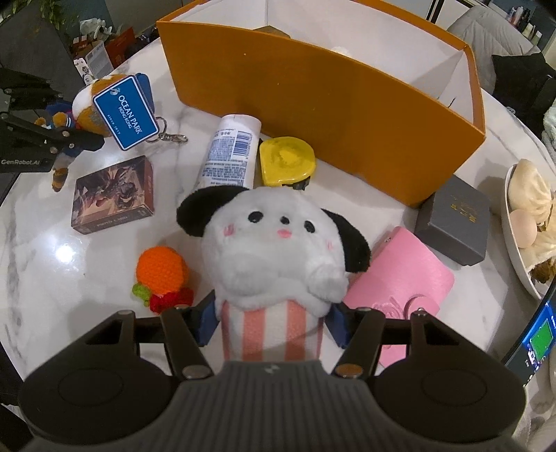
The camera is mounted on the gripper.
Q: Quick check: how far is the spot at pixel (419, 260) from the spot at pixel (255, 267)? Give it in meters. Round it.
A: Approximately 0.16 meters
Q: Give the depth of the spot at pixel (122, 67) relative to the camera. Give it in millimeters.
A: Approximately 320 millimeters
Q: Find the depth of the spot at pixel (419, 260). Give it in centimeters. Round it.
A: Approximately 19 centimeters
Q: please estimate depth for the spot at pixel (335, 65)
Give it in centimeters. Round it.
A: Approximately 15 centimeters
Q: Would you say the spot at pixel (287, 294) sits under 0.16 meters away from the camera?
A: Yep
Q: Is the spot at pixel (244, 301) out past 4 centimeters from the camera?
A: Yep
